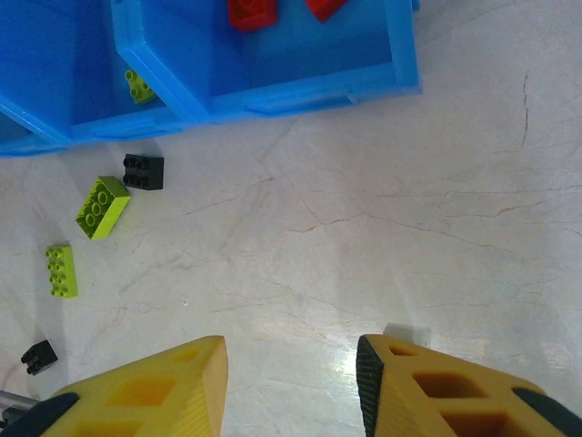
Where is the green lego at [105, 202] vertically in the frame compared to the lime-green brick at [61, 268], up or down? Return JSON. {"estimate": "up"}
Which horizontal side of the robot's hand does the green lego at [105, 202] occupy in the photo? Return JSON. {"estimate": "left"}
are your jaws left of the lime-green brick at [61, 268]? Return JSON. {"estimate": false}
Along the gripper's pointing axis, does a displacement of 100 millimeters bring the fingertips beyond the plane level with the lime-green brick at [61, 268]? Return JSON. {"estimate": false}
